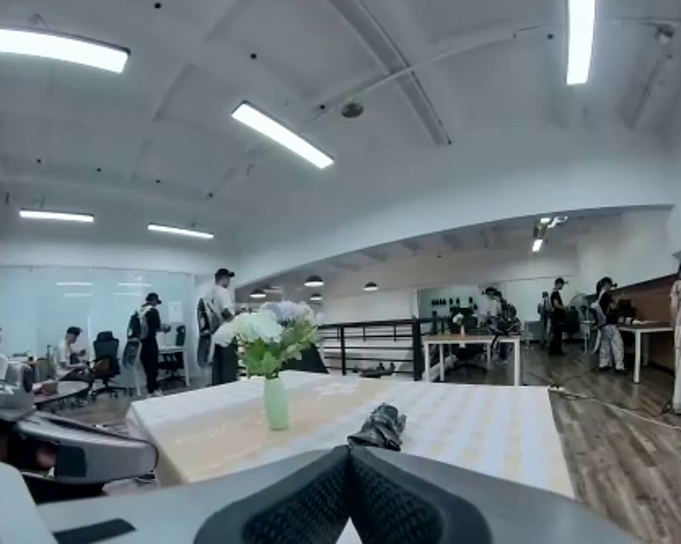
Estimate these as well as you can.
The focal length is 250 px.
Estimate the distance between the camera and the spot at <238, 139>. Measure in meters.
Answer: approximately 5.07 m
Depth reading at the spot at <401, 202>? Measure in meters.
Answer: approximately 5.28 m
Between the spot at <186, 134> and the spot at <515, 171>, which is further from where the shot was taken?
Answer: the spot at <186, 134>
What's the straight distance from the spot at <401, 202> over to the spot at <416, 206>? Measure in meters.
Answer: approximately 0.34 m
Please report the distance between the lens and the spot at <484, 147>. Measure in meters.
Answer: approximately 4.33 m
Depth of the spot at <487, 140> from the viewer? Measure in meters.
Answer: approximately 4.29 m
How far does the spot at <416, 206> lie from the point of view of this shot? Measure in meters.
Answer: approximately 5.10 m
